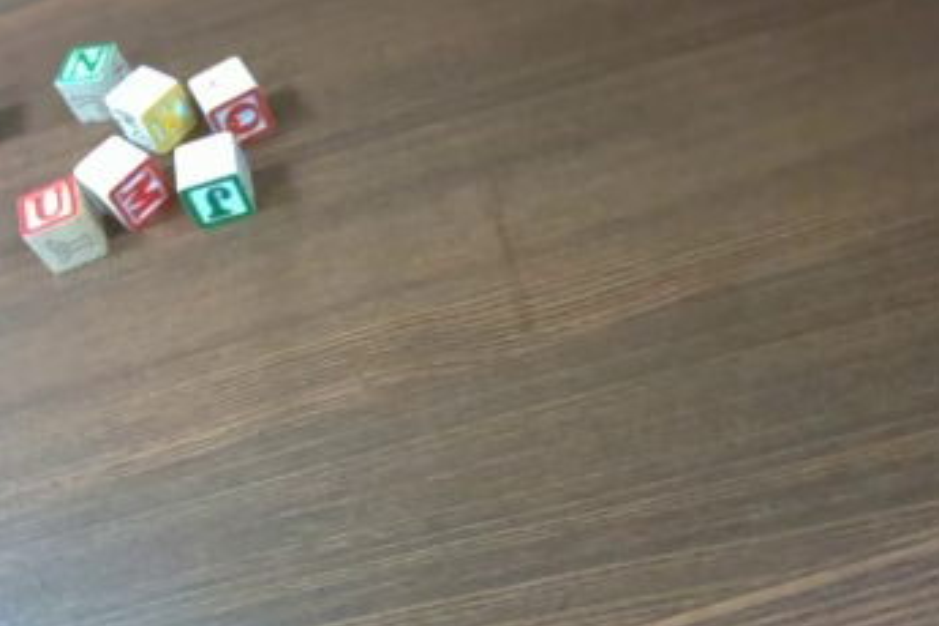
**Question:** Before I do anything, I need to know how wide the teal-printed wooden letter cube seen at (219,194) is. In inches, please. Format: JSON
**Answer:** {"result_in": 1.3}

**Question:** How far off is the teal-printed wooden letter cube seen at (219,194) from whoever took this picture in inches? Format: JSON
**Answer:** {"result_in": 16.7}

